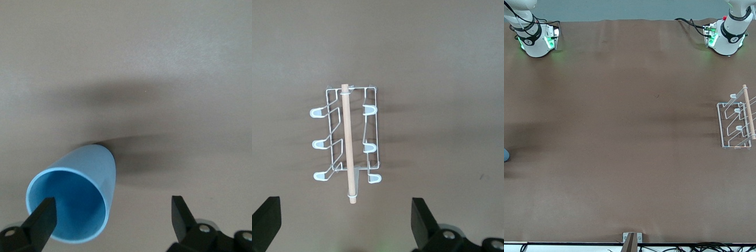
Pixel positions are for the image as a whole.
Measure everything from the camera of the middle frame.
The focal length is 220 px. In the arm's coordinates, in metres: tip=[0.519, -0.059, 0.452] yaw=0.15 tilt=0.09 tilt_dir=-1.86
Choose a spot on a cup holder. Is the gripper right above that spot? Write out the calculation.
Cup holder: pixel (346, 142)
Spot straight below the gripper: (362, 122)
Offset right in the picture ≈ -0.027 m
Offset up in the picture ≈ -0.014 m
Picture right, in the arm's axes = (cos(yaw), sin(yaw)) = (cos(0.15), sin(0.15)) = (0.989, 0.149)
Picture up, in the arm's axes = (-sin(yaw), cos(yaw)) = (-0.149, 0.989)
Move = offset right × picture right + offset up × picture up = -0.027 × (0.989, 0.149) + (-0.014) × (-0.149, 0.989) = (-0.025, -0.018) m
Goal = tip + move = (0.519, -0.059) + (-0.025, -0.018) = (0.494, -0.077) m
Distance to move = √((-0.025)² + (-0.018)²) = 0.031 m
Lined up (within 0.02 m)? 0.031 ≥ 0.02, so no
